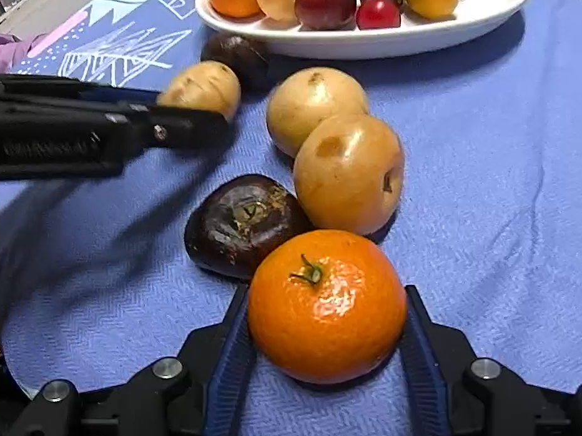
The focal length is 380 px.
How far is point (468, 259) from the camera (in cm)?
13.6
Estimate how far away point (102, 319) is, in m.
0.140
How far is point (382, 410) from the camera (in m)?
0.106
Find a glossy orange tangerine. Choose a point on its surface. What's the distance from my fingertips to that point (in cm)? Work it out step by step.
Where the fingertips would meet: pixel (328, 306), depth ≈ 12.9 cm
Glossy orange tangerine: pixel (327, 304), depth ≈ 9.1 cm
Forward = object depth − fingertip depth = 9.1 − 12.9 = -3.8 cm
Right of the fingertips ≈ -0.1 cm
Down from the fingertips ≈ -1.1 cm
Distance = √(forward² + right² + down²) = √((-3.8)² + (-0.1)² + (-1.1)²) = 4.0 cm
